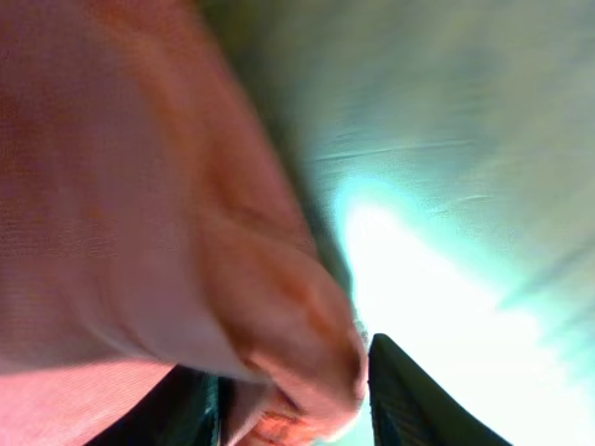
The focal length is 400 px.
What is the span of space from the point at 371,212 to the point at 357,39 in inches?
1.44

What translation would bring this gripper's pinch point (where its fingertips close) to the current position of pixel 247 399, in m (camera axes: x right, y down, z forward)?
(-0.010, 0.007, -0.001)

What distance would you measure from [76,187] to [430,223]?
0.252 ft

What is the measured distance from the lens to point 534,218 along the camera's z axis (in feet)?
0.332

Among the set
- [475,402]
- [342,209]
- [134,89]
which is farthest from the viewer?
[475,402]

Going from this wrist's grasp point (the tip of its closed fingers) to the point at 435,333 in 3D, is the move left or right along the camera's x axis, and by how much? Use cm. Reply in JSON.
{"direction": "right", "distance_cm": 4.0}

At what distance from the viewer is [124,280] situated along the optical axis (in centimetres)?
8.3

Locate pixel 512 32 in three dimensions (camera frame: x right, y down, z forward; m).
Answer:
(0.042, -0.038, 0.079)

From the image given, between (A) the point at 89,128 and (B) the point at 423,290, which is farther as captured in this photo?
(B) the point at 423,290

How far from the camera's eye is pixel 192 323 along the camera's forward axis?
8.6cm

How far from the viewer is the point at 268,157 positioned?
8.0 centimetres

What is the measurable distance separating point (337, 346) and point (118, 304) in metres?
0.050

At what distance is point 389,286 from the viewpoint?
103 mm

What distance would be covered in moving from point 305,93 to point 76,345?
75 mm

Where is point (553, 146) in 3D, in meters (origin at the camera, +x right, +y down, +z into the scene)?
(0.059, -0.018, 0.093)

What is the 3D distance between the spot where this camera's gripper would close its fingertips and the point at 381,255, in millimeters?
34

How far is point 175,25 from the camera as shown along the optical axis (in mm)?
67

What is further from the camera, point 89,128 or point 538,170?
point 538,170

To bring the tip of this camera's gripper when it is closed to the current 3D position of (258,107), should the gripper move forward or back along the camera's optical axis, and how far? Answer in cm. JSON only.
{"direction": "back", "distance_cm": 1.8}

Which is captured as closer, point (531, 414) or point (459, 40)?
point (459, 40)

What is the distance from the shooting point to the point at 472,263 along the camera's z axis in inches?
4.10

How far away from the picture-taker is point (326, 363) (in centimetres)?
9.5

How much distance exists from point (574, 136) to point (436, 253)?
0.041 m

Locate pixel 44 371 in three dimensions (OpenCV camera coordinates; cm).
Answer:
(-5.9, 3.5, 9.2)

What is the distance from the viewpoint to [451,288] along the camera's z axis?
4.19 inches

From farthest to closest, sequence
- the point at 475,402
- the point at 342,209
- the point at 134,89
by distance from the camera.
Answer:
the point at 475,402 → the point at 342,209 → the point at 134,89

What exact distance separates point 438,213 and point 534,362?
7.1 centimetres
